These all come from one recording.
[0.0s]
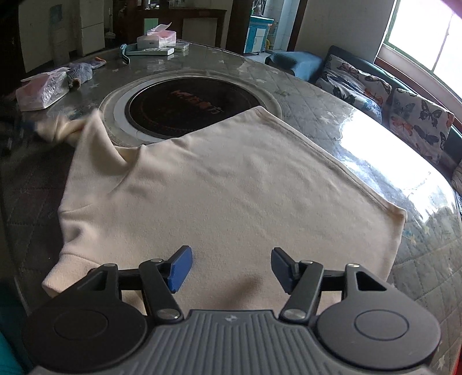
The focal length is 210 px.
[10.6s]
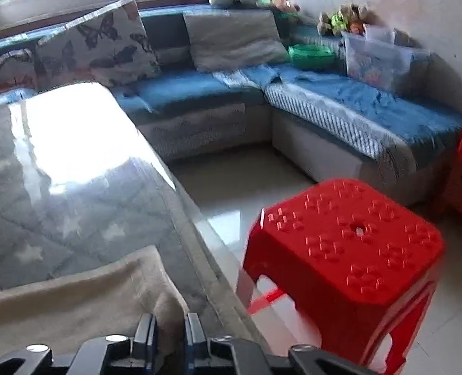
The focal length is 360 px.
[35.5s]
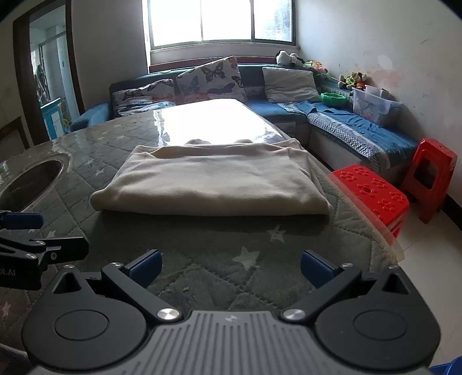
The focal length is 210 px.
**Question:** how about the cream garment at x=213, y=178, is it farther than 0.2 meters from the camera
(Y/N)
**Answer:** Y

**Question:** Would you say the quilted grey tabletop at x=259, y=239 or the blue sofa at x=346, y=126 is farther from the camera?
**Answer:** the blue sofa

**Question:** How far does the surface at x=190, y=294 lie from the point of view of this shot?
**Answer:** 0.164 meters

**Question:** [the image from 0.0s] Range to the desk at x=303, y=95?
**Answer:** 0.416 meters

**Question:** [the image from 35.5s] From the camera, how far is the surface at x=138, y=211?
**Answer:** 0.231 meters

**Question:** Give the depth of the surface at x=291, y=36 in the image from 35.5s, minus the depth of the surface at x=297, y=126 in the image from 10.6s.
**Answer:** 0.819 meters

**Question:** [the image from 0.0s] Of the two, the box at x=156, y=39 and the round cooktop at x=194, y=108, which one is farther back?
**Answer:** the box

